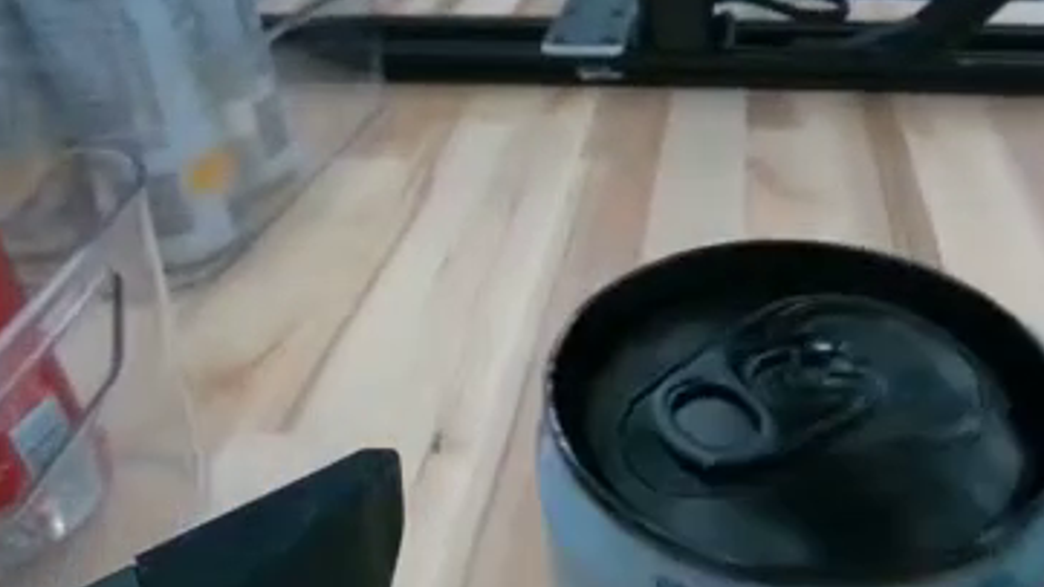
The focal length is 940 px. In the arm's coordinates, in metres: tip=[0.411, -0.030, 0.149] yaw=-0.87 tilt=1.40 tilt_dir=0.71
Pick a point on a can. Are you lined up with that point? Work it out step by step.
Can: at (808, 527)
Where the gripper would land if it went straight down: (728, 498)
Gap right in the picture ≈ 0.005 m
Gap up in the picture ≈ -0.022 m
Picture right, in the arm's axes = (cos(yaw), sin(yaw)) = (cos(-0.87), sin(-0.87)) = (0.645, -0.764)
Picture up, in the arm's axes = (-sin(yaw), cos(yaw)) = (0.764, 0.645)
Move = gap right × picture right + gap up × picture up = 0.005 × (0.645, -0.764) + (-0.022) × (0.764, 0.645) = (-0.014, -0.018) m
Target = tip + move = (0.411, -0.030) + (-0.014, -0.018) = (0.397, -0.048) m
Distance to move = √((-0.014)² + (-0.018)²) = 0.023 m
Lined up (within 0.02 m)? 0.023 ≥ 0.02, so no
